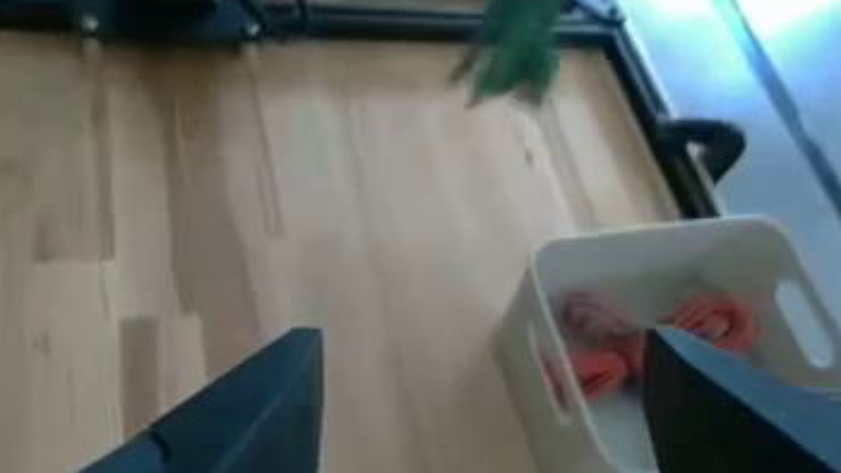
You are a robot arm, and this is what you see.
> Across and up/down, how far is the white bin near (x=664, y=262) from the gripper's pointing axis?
14.7 cm to the right, 14.7 cm down
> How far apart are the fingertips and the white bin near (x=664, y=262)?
42.6 cm
